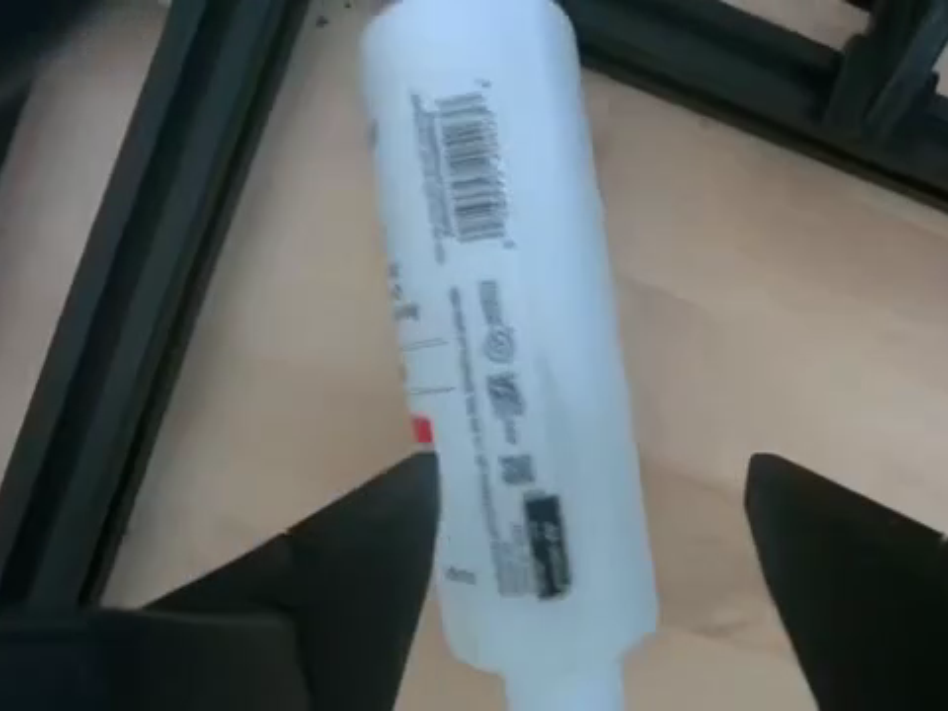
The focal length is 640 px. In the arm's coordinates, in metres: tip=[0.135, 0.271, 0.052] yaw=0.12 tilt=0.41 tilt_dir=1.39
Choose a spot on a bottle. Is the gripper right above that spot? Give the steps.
Bottle: pixel (490, 204)
Going straight down, the gripper lands at: (594, 465)
Error right in the picture ≈ -0.020 m
Error up in the picture ≈ 0.049 m
Picture right, in the arm's axes = (cos(yaw), sin(yaw)) = (cos(0.12), sin(0.12)) = (0.993, 0.120)
Picture up, in the arm's axes = (-sin(yaw), cos(yaw)) = (-0.120, 0.993)
Move = error right * picture right + error up * picture up = -0.020 * (0.993, 0.120) + 0.049 * (-0.120, 0.993) = (-0.026, 0.046) m
New position = tip + move = (0.135, 0.271) + (-0.026, 0.046) = (0.109, 0.317) m
Length of the move = sqrt((-0.026)^2 + 0.046^2) = 0.053 m
Lined up (within 0.02 m)? 0.053 >= 0.02, so no
